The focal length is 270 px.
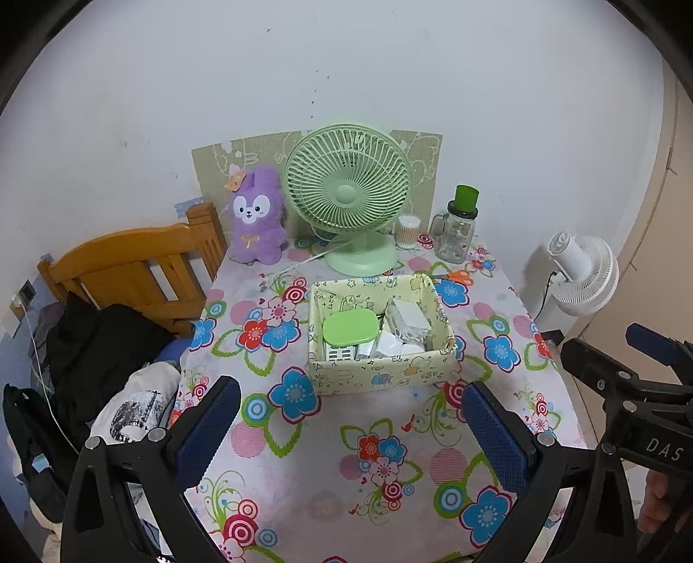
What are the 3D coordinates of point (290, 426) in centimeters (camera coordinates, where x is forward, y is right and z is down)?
(35.9, -8.7, 18.4)

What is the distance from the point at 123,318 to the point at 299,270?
2.371ft

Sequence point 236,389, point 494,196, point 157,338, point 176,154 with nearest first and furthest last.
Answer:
point 236,389 < point 176,154 < point 494,196 < point 157,338

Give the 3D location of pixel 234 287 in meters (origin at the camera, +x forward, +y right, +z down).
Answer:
(0.566, -0.262, -0.034)

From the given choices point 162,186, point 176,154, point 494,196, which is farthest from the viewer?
point 494,196

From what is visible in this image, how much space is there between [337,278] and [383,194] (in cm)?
23.4

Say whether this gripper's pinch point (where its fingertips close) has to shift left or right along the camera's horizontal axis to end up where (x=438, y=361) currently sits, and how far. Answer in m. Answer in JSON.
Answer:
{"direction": "right", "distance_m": 0.121}

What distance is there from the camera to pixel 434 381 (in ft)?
1.26

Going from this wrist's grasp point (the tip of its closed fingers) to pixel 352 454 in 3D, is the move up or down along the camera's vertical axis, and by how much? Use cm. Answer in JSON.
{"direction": "down", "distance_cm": 17.9}

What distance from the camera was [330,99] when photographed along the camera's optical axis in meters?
0.45

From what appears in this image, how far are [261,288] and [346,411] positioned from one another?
0.33 metres

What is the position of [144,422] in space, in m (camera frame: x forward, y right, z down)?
(0.433, -0.472, 0.276)

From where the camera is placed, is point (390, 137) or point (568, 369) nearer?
point (568, 369)

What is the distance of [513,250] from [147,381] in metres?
1.21

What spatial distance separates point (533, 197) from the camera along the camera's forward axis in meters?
0.64

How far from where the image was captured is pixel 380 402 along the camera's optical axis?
38.6 cm

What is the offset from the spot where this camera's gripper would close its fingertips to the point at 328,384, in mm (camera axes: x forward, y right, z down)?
(230, -28, 80)

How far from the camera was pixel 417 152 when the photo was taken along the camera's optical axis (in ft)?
1.82

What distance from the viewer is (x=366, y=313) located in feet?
1.49

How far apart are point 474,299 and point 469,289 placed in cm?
2.8

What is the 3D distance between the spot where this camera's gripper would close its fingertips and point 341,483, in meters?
0.27

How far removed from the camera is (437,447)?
1.087 feet

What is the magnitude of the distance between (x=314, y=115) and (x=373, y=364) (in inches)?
20.55

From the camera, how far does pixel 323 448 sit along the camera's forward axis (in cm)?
33.6

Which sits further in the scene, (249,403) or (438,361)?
(249,403)

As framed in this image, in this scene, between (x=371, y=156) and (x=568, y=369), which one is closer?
(x=568, y=369)

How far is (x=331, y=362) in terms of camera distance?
326 millimetres
